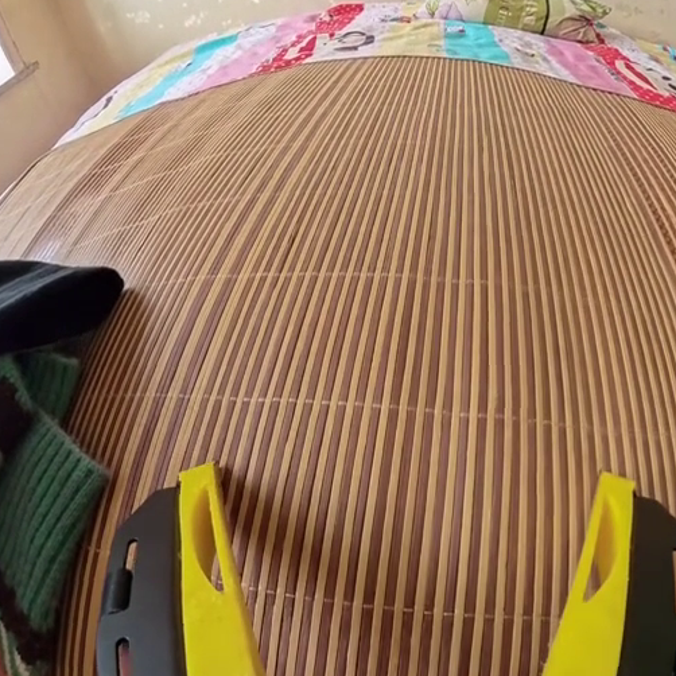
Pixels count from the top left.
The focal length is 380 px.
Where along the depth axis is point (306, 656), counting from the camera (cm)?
12.6 cm.
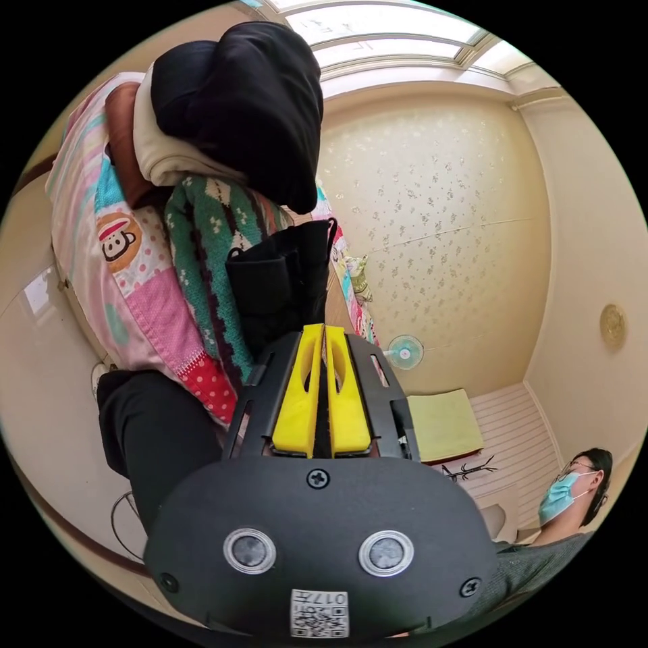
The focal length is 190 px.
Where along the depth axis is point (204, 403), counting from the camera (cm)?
24.4 cm.
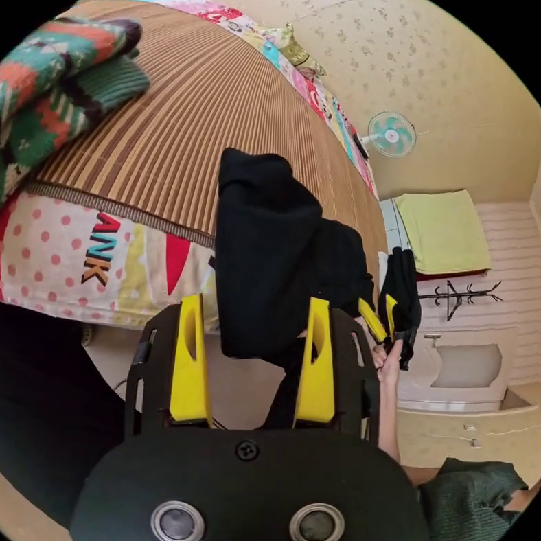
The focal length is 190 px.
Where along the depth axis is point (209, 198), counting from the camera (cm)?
21.6 cm.
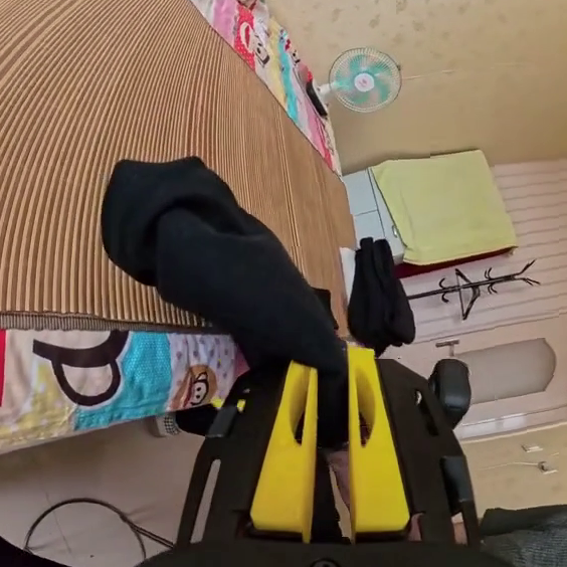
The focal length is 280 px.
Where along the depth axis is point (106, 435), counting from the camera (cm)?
70.0 cm.
